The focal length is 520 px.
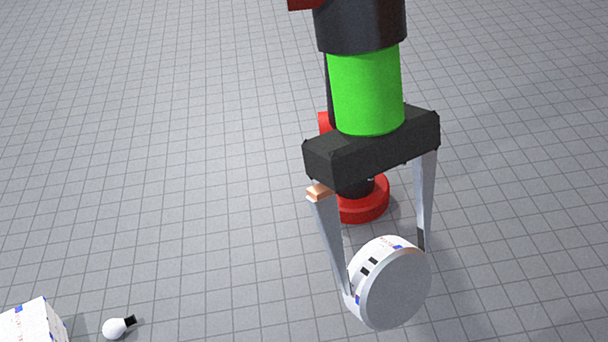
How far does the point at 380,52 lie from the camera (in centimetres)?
36.1

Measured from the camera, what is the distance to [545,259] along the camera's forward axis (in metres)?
0.725

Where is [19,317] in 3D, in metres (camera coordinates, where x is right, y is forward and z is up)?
(-0.358, 0.651, -0.184)

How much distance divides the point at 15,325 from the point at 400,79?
22.23 inches

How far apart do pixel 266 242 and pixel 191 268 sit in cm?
12.0

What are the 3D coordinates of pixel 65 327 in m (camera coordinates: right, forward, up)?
(-0.330, 0.715, -0.217)

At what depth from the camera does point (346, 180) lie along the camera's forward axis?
1.271 feet

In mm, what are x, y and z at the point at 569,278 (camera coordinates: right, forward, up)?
(362, 699, -146)

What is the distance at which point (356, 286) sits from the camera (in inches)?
17.78

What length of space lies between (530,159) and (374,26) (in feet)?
2.091

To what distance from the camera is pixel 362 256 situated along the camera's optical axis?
1.508 ft

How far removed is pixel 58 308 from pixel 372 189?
1.622 ft

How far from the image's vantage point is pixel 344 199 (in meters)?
0.803

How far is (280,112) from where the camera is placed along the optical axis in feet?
3.451

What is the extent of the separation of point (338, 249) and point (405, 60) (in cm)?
82.0

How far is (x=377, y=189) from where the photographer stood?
0.813m

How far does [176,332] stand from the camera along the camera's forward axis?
0.696 meters

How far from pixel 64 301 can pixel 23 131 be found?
19.41 inches
